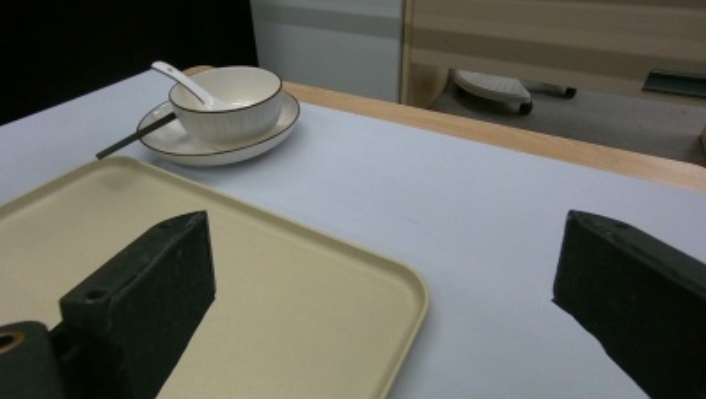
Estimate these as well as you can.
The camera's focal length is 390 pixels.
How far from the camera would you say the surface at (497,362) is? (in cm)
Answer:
23.0 centimetres
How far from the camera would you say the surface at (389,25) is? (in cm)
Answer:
141.8 centimetres
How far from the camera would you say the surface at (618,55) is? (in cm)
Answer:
115.7 centimetres
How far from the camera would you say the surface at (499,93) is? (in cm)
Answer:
174.5 centimetres
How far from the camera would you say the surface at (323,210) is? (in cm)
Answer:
34.6 centimetres
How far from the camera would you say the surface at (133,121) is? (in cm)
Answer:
50.0 centimetres
